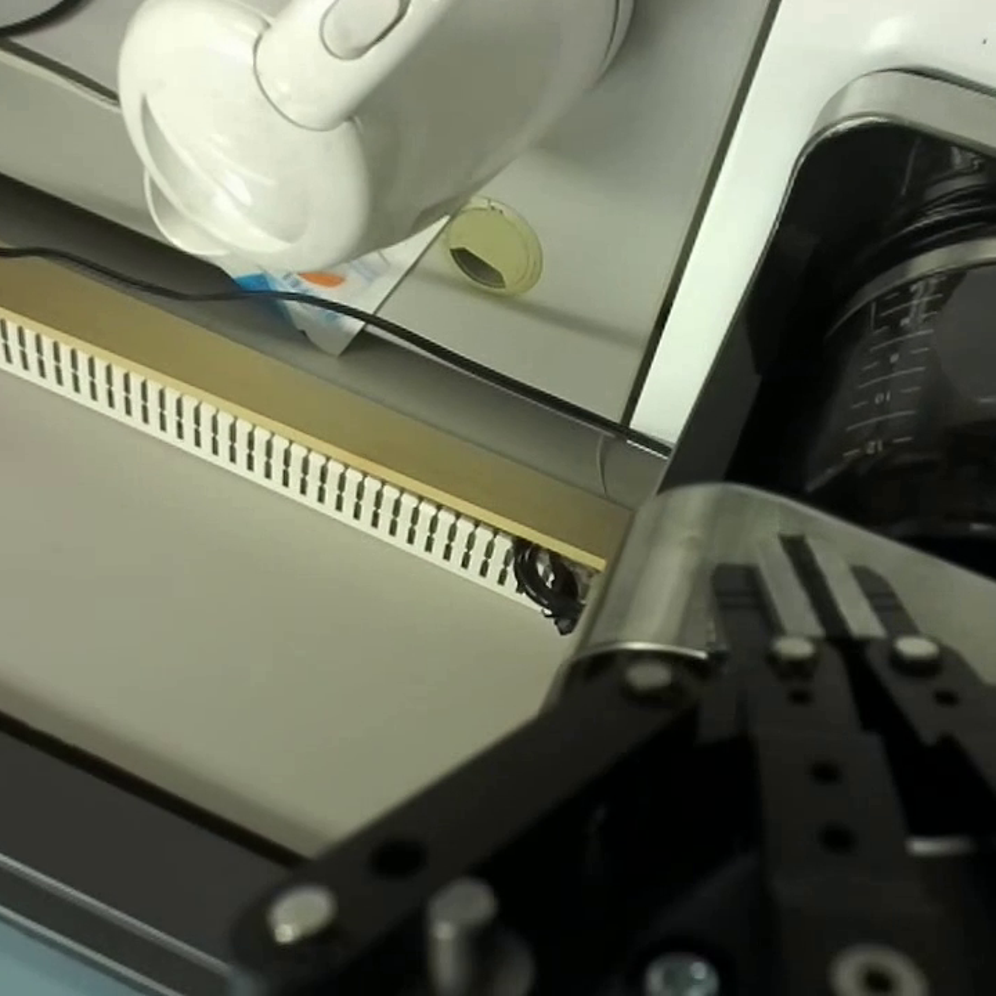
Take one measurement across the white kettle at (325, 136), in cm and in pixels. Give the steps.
Real span ~ 16.8 cm
Edge pixels: (127, 136), (538, 136)
Span in pixels = 538 - 127 = 411 px
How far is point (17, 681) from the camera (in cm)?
55.6
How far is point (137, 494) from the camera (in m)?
0.65
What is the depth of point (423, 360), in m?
0.71
